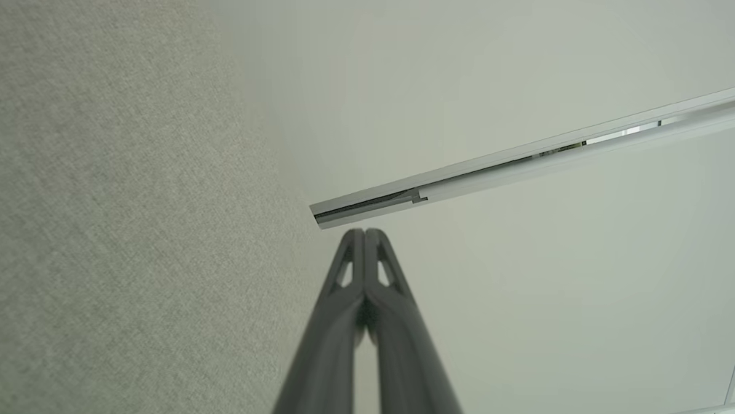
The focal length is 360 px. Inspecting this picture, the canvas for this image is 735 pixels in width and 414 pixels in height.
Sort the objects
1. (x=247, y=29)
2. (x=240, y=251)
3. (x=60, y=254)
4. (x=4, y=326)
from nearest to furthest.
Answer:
(x=4, y=326), (x=60, y=254), (x=240, y=251), (x=247, y=29)

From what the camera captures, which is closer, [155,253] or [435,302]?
[155,253]

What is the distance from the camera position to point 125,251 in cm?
17.5

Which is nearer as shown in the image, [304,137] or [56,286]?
[56,286]

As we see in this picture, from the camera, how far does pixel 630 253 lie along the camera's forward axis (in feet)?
2.767

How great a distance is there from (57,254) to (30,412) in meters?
0.060

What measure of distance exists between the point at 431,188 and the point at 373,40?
12.92 inches

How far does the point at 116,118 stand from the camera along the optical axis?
19.0 cm

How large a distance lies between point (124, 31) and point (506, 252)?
83.6 centimetres

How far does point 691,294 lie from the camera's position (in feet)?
2.811

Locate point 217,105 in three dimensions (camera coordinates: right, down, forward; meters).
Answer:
(-0.125, -0.084, 0.295)

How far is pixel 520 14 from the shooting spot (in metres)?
0.605

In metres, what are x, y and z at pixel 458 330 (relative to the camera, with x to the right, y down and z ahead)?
(0.256, 0.353, 0.997)

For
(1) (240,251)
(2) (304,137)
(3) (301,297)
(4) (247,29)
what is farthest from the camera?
(2) (304,137)

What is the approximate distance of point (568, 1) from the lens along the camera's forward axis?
590 mm

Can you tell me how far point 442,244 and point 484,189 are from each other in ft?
0.552

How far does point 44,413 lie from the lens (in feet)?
0.415

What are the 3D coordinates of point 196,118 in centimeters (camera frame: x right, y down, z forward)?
(-12.5, -6.4, 25.9)

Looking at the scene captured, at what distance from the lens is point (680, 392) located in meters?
1.031

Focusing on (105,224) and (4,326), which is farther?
(105,224)

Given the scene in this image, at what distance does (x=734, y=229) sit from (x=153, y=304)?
115.7 centimetres

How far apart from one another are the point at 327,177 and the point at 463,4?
0.415 m

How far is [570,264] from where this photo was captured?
0.869 meters
